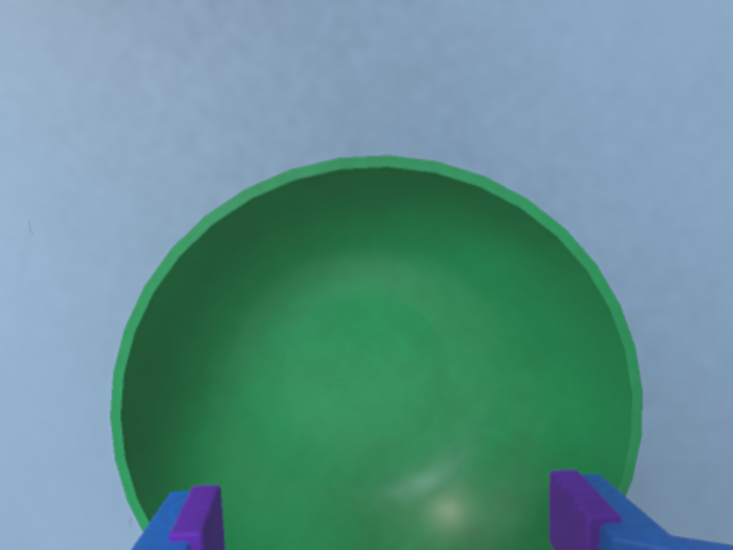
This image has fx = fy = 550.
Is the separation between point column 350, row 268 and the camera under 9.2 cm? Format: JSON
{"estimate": false}
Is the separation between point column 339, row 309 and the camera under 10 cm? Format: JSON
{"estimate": false}
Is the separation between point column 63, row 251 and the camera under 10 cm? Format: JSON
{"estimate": false}
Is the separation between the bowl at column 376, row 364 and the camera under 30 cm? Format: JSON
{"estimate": true}
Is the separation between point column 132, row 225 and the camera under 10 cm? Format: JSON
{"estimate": false}
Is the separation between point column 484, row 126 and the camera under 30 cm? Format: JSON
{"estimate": true}
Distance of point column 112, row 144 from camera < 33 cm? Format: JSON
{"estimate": true}
